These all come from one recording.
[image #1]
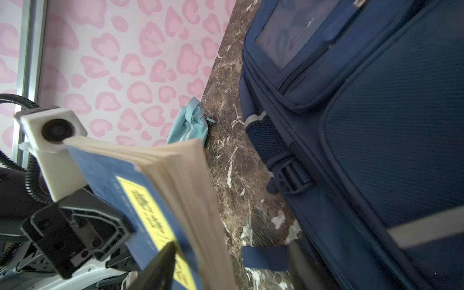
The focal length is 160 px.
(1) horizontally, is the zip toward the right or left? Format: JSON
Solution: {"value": "right"}
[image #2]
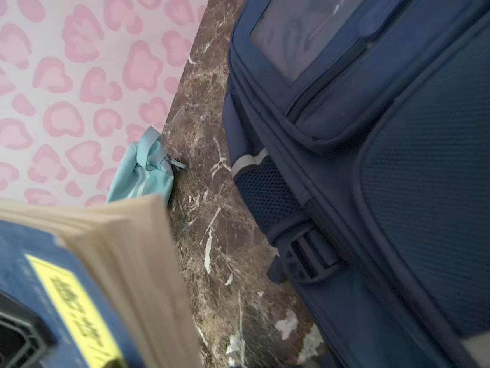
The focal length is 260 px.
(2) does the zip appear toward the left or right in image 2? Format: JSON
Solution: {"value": "right"}
